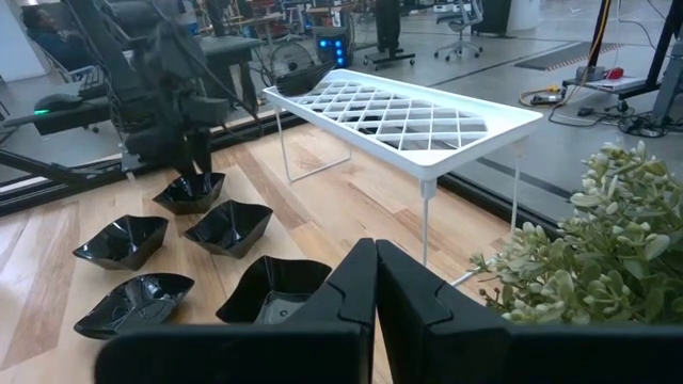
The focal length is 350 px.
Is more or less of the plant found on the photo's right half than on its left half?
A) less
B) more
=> B) more
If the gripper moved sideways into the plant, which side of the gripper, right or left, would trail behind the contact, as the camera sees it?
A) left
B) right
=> A) left
